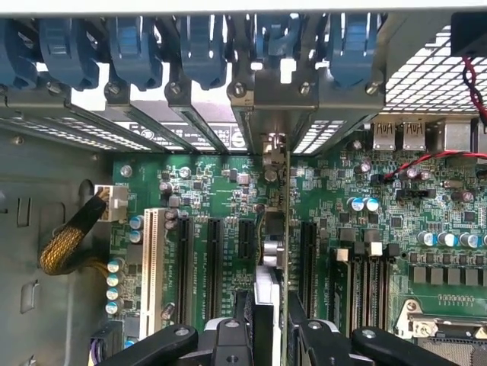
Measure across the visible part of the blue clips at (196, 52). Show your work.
True size ~ 1.2 cm
Edge pixels: (181, 54), (223, 51)
Size in pixels = sqrt((223 - 181)**2 + (54 - 51)**2) = 42 px
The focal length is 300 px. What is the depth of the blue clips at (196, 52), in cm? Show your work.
Distance from the camera = focal length * true size / size in pixels = 300 * 1.2 / 42 = 8.6 cm
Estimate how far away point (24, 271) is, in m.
0.15
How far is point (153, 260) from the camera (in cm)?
19.3
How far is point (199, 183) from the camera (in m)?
0.21
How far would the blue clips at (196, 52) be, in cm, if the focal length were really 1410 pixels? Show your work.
Distance from the camera = focal length * true size / size in pixels = 1410 * 1.2 / 42 = 40.3 cm
